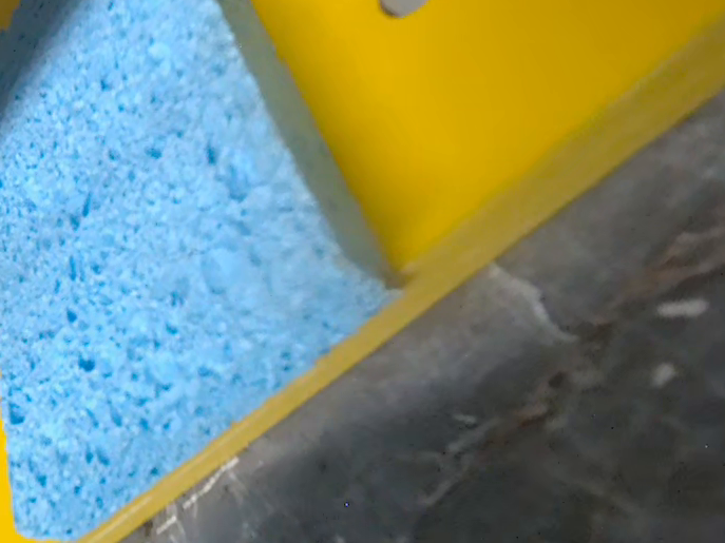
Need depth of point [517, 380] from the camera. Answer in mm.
103 mm
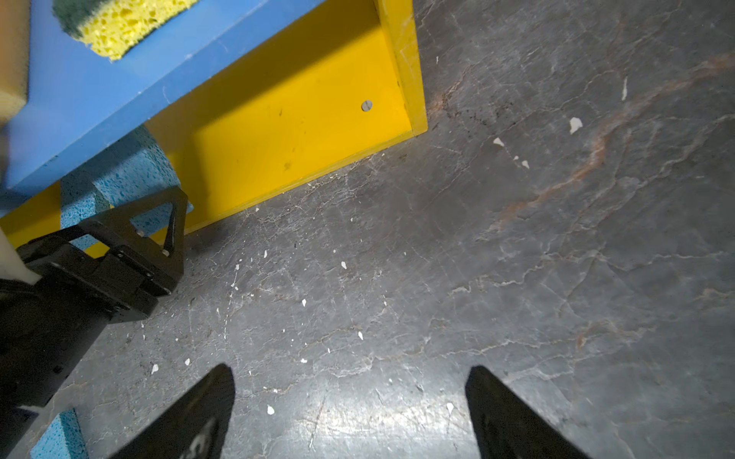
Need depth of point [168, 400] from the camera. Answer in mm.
280 mm
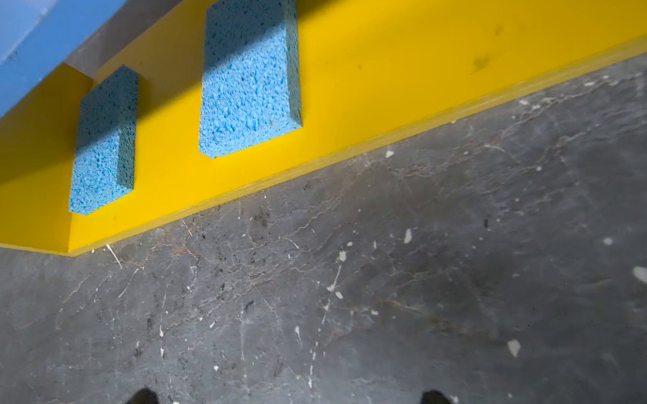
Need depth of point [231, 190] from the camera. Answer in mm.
219 mm
